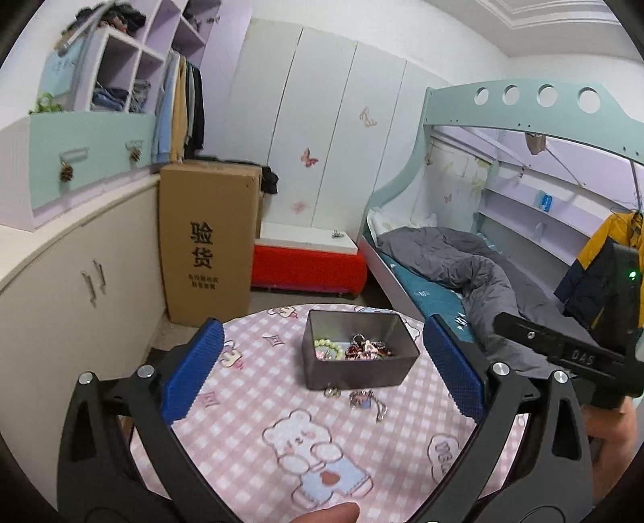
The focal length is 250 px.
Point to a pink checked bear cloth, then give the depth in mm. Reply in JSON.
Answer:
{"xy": [257, 419], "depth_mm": 229}

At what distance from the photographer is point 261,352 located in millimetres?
328

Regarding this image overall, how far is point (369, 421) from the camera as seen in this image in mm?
252

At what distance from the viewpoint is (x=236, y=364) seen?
0.296 m

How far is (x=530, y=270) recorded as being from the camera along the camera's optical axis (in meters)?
1.429

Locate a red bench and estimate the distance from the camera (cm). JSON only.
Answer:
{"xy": [307, 264], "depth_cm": 154.5}

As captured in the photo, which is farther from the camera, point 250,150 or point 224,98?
point 250,150

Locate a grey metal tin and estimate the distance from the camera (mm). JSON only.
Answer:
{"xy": [358, 371], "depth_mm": 279}

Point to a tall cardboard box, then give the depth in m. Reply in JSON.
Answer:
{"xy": [207, 241], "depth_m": 1.007}

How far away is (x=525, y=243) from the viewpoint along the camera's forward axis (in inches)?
59.02

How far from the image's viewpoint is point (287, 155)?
1584 mm

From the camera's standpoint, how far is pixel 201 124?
1216 millimetres

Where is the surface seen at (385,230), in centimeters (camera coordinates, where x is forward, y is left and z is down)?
(168.6, -42.8, -12.6)

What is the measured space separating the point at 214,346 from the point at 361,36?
1982 millimetres

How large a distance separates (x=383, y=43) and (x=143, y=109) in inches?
64.02

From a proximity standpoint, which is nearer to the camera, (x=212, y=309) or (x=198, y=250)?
(x=198, y=250)

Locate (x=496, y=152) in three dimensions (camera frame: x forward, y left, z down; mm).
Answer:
(1763, -1591, -887)

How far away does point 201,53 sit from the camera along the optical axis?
3.512 ft

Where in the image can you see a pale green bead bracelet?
(328,346)

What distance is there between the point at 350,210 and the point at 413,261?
2.156 ft

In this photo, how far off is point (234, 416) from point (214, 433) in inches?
1.35

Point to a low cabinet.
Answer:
[60, 297]
